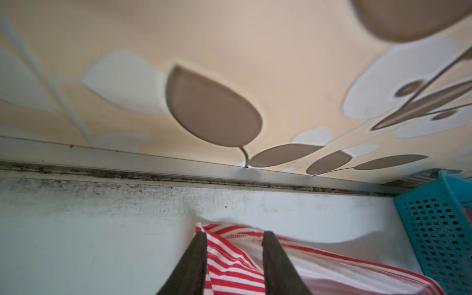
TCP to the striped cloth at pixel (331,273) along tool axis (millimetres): 59
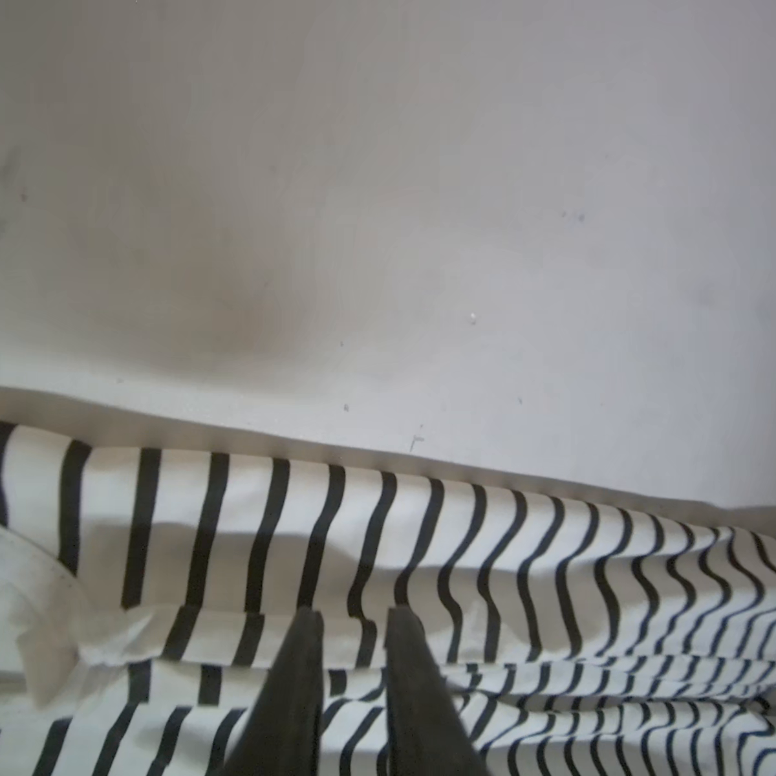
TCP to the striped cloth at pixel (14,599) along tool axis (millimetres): 30
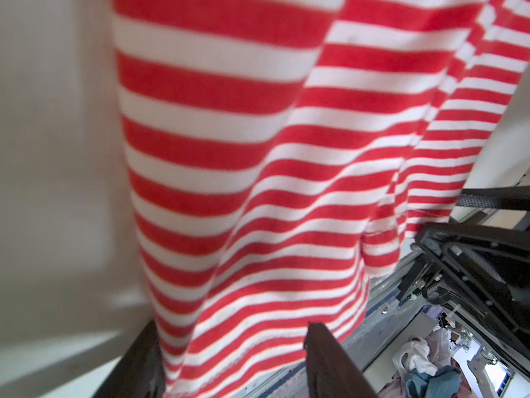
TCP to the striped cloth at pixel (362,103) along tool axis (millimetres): 12
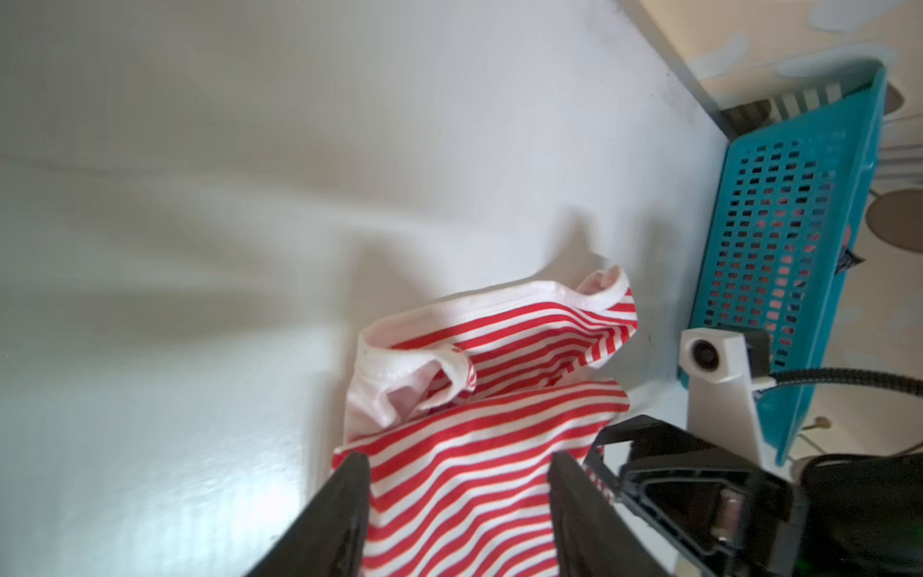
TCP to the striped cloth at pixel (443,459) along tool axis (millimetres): 31
